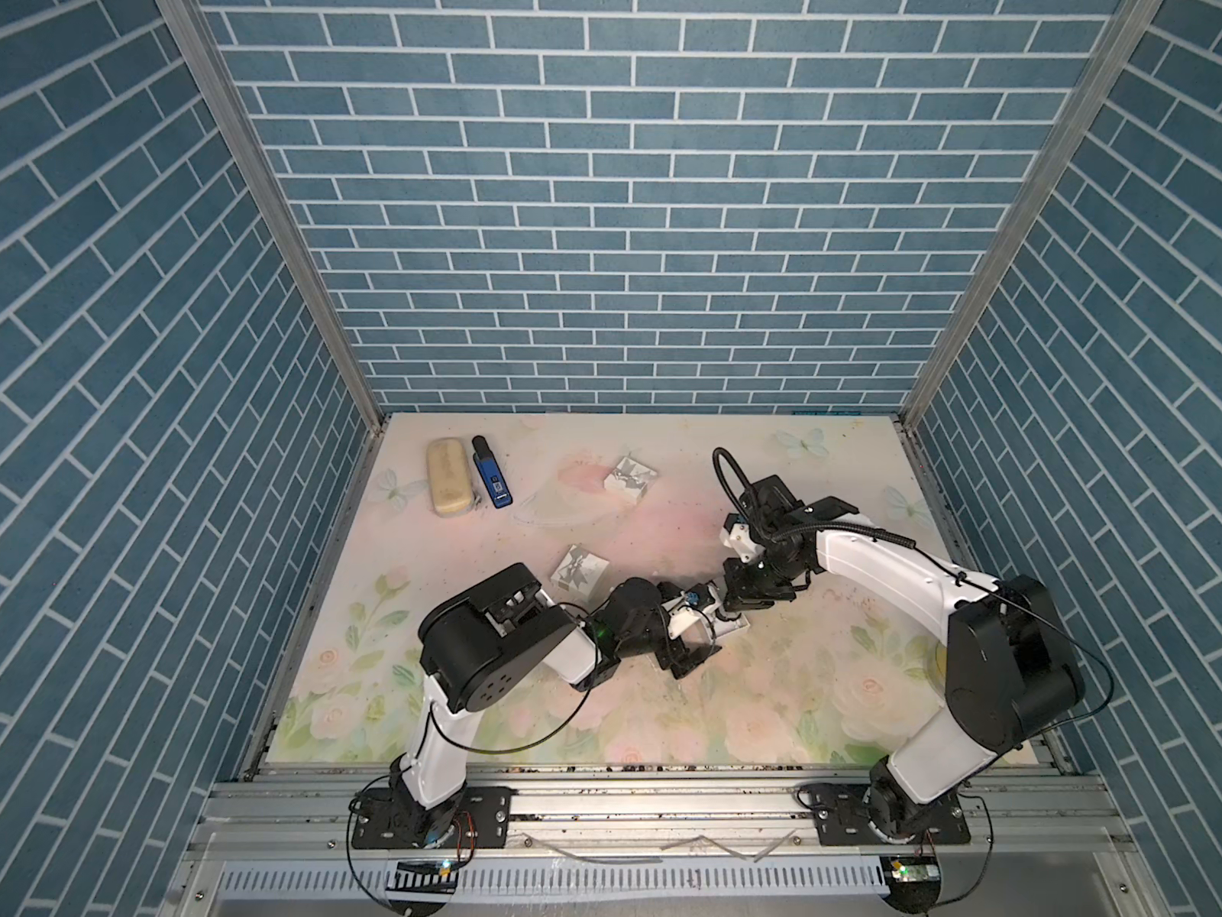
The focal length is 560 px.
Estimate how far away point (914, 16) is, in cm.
72.8
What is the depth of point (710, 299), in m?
1.051
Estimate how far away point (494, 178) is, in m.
0.878
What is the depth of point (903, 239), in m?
0.962
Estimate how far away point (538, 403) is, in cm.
125.4
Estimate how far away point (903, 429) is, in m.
1.269
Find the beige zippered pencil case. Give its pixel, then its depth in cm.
(450, 493), 105.1 cm
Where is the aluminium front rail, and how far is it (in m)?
(581, 846), 0.740 m
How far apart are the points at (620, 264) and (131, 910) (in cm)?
109.1
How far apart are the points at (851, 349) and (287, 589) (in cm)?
114.3
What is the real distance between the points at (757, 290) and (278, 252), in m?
0.826
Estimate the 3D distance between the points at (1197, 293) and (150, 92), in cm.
126.1
